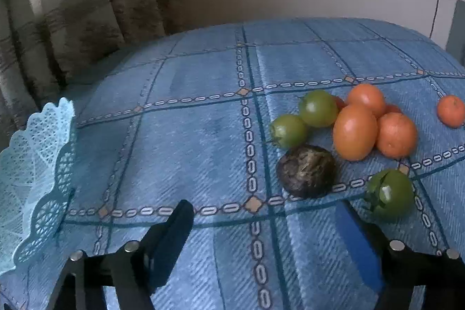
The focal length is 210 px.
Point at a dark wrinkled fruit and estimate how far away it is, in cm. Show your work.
Location: (306, 172)
Endpoints: (276, 171), (335, 171)
Span in the image = 335 - 276 = 59 px
True span ≈ 4.1 cm
Depth = focal length * true span / span in the image = 210 * 4.1 / 59 = 14.6 cm
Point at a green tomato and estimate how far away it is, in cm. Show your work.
Location: (317, 107)
Endpoints: (299, 115), (336, 103)
Span in the image = sqrt((336 - 299)^2 + (115 - 103)^2) = 39 px
True span ≈ 3.0 cm
Depth = focal length * true span / span in the image = 210 * 3.0 / 39 = 16.2 cm
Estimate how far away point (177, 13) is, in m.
0.853
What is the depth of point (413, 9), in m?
0.850
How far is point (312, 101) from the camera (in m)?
0.152
